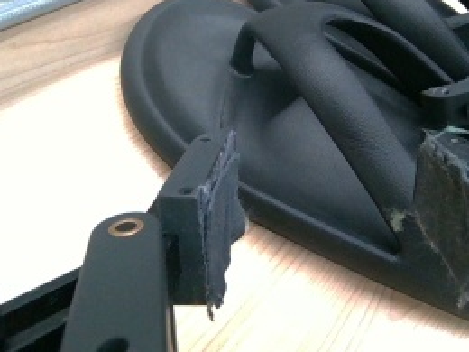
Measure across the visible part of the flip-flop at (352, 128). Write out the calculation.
True span ≈ 12.2 cm
Edge pixels: (296, 241), (398, 36)
Span in the image = sqrt((398 - 296)^2 + (241 - 36)^2) = 229 px
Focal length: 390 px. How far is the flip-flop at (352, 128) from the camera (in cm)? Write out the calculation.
Distance from the camera = focal length * true span / span in the image = 390 * 12.2 / 229 = 20.8 cm
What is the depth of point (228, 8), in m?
0.229
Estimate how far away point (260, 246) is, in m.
0.185
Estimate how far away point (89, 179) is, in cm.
17.4
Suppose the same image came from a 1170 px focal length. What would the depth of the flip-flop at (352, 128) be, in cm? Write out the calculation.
Distance from the camera = focal length * true span / span in the image = 1170 * 12.2 / 229 = 62.3 cm
